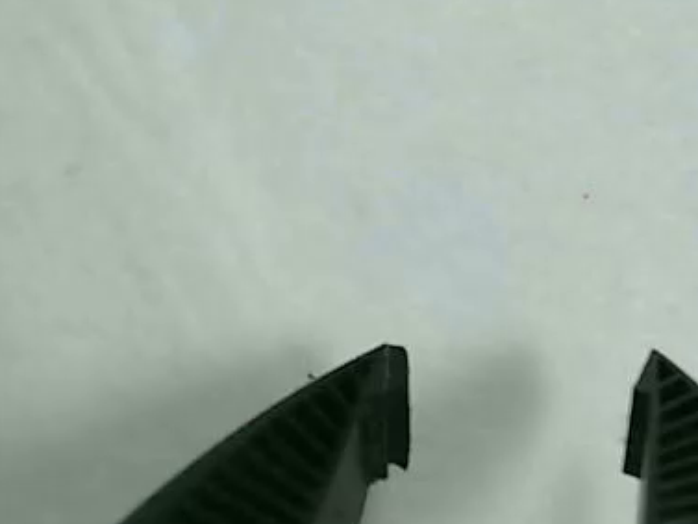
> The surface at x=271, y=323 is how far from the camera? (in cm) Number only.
14.2
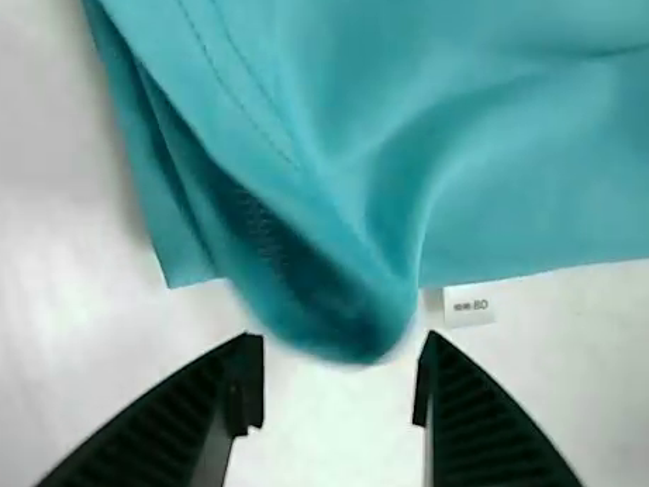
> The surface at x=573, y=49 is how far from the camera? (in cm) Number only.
14.4
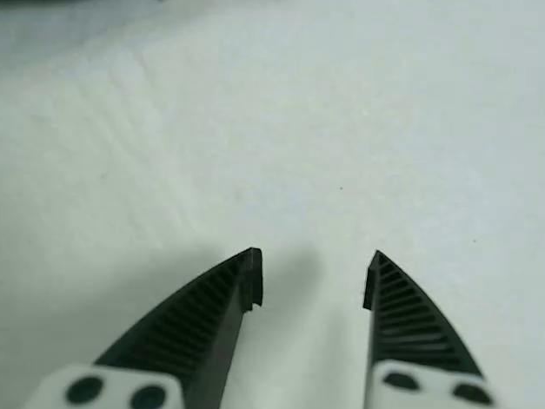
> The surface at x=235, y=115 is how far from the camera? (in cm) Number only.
15.0
